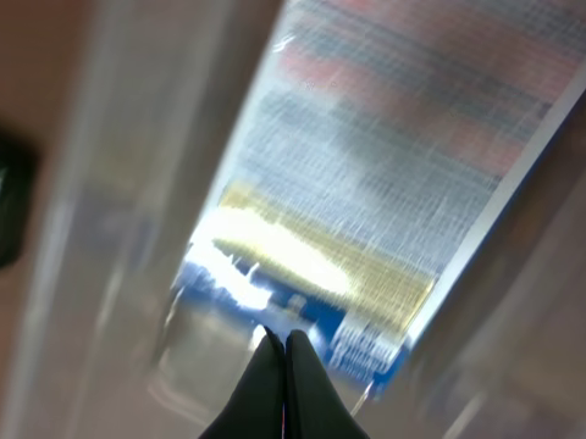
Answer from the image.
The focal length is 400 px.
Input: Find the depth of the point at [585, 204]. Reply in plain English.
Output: I'd estimate 0.166 m.
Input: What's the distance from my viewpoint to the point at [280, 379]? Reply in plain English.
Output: 0.076 m, roughly.
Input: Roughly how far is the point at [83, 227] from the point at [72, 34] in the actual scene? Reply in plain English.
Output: About 0.095 m apart.
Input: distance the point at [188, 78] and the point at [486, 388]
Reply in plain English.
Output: roughly 0.205 m
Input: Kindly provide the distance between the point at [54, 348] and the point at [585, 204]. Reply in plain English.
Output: approx 0.287 m
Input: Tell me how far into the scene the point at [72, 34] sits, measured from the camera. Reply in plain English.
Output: 0.181 m from the camera.
